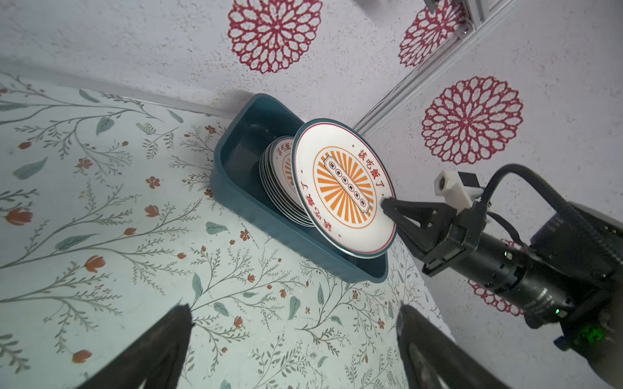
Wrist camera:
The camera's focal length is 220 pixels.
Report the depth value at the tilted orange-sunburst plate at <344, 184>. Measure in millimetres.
292 mm
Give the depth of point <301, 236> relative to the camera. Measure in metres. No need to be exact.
0.31 m
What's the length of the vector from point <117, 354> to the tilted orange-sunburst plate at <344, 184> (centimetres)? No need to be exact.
29 cm
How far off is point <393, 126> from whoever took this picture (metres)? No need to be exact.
0.71 m
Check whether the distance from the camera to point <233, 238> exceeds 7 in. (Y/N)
Y
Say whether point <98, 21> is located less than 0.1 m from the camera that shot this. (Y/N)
N
